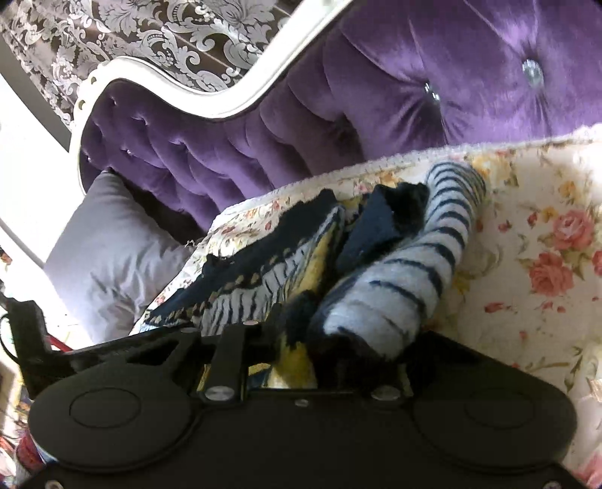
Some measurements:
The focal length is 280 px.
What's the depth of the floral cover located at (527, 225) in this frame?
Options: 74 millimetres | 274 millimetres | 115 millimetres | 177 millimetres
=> 115 millimetres
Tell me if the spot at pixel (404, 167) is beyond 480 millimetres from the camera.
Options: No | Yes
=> No
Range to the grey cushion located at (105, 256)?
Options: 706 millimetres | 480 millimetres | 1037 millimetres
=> 480 millimetres
